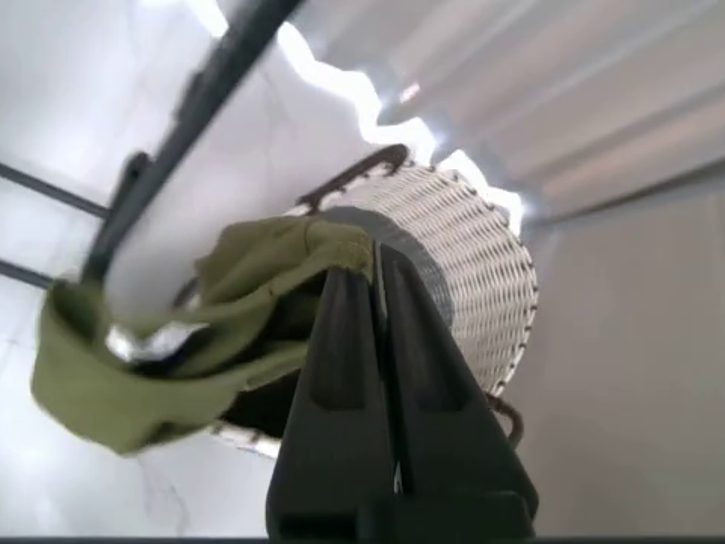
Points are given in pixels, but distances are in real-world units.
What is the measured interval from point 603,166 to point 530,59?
390mm

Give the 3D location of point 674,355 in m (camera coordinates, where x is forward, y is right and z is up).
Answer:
(0.970, 0.594, -0.161)

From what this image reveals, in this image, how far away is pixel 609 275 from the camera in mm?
1134

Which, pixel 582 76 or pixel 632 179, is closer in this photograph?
pixel 582 76

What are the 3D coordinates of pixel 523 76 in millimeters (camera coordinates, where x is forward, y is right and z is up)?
(1067, 341, 419)

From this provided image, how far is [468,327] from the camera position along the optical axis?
78.2 centimetres

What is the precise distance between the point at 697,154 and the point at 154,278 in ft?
4.00

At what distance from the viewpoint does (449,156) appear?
130.3 cm

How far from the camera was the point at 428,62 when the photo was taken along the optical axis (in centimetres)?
108.5

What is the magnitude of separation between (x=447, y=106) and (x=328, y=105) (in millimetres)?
288

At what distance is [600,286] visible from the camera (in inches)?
44.92

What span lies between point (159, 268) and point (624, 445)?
0.93 meters

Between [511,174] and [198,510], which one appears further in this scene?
[511,174]

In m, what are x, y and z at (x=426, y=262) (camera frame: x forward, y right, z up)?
(0.814, 0.102, 0.016)

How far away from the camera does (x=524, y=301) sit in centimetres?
72.6

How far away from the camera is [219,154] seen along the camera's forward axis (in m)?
0.97

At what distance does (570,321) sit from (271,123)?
32.08 inches

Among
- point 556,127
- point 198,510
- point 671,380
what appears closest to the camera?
point 198,510

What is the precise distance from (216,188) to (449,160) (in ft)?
2.13

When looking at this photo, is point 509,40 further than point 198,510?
Yes

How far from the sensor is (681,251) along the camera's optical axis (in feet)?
3.41

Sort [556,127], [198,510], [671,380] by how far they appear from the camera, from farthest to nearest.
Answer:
[556,127]
[671,380]
[198,510]

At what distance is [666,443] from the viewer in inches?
36.14
